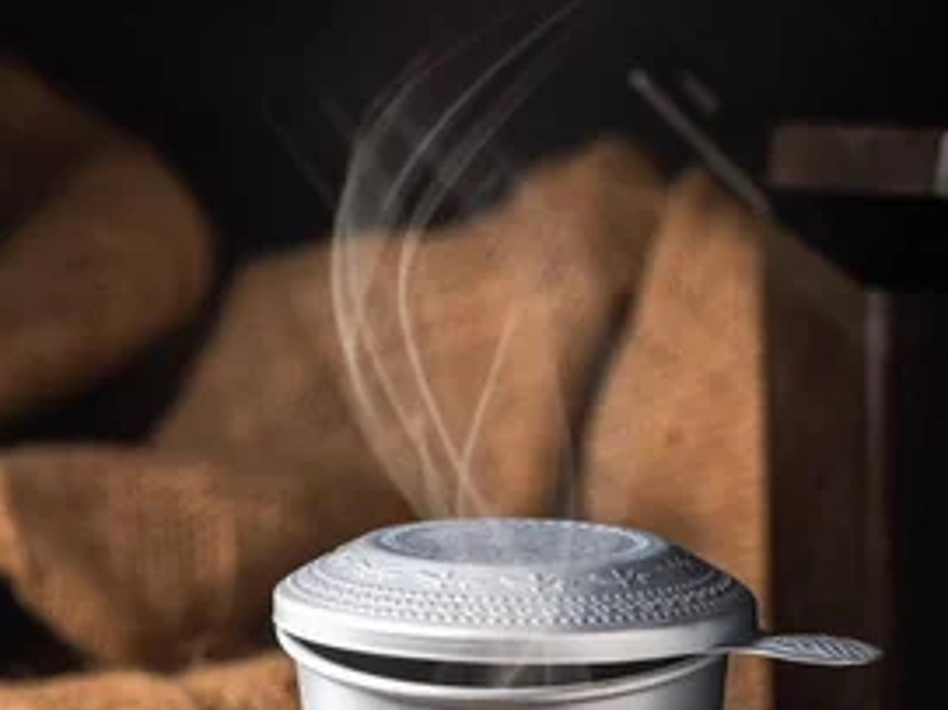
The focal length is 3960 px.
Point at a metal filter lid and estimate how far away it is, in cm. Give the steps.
Pixel: (515, 596)
Edge pixels: (278, 589), (753, 603)
Apparent size = √((753 − 278)² + (603 − 589)²) = 475 px
Actual size ≈ 6.9 cm
Distance = focal length × actual size ÷ apparent size = 3960 × 6.9 ÷ 475 = 57.5 cm
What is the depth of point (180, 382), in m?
0.916
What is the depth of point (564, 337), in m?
0.852
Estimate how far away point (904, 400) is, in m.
0.723
